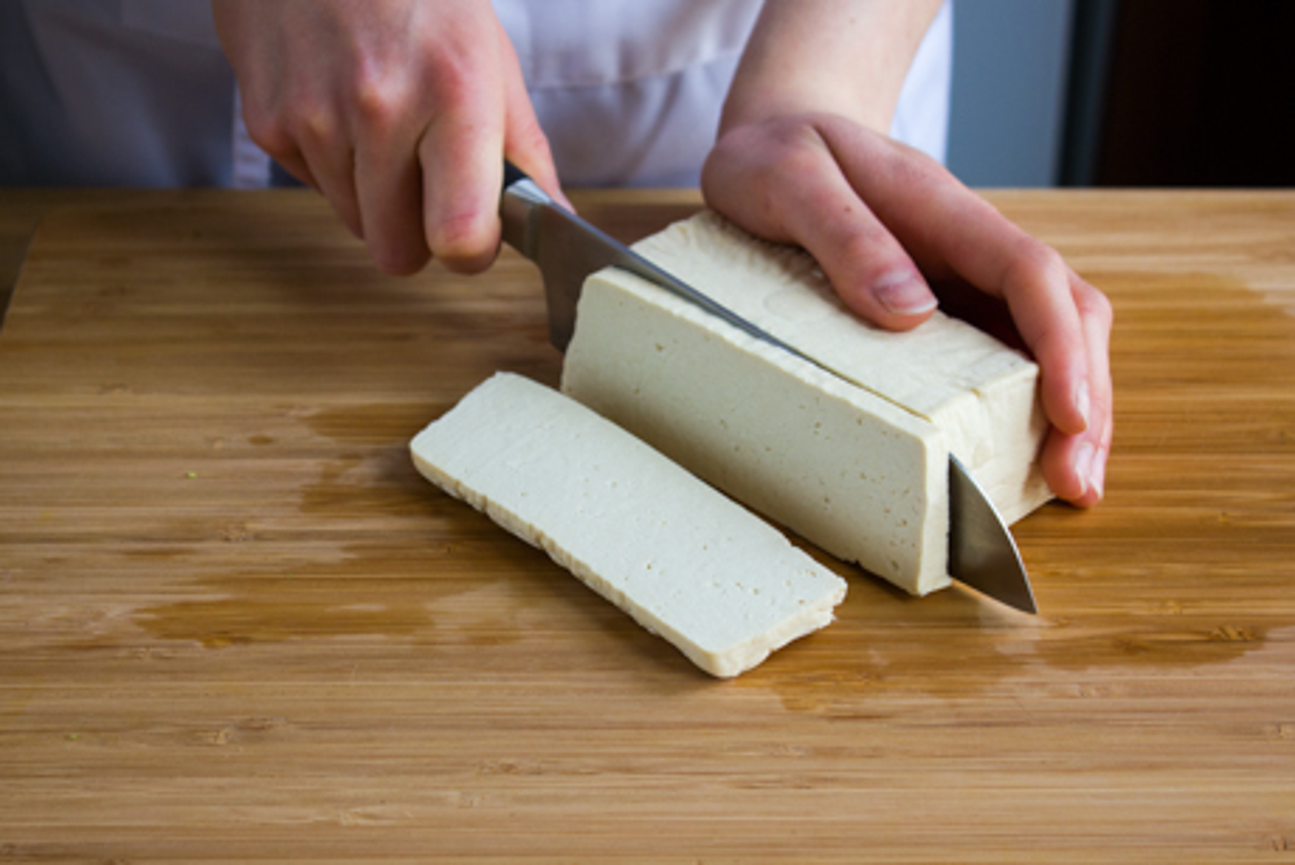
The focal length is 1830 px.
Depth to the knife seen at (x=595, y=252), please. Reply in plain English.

It's 51.4 cm away.

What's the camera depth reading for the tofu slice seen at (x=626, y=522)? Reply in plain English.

The tofu slice seen at (x=626, y=522) sits about 46.9 cm away.

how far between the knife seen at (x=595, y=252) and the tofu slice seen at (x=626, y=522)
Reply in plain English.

Around 8.7 cm, point to point.

